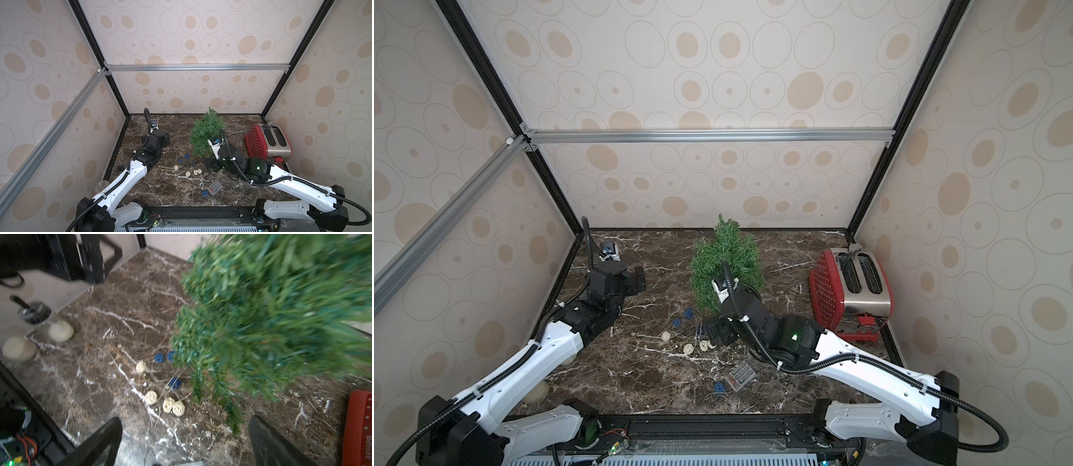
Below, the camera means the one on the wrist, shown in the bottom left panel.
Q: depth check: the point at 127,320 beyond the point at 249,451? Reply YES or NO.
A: YES
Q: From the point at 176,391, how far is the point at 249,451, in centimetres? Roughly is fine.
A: About 21 cm, straight-line.
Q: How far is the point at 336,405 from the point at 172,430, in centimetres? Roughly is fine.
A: The distance is about 43 cm.
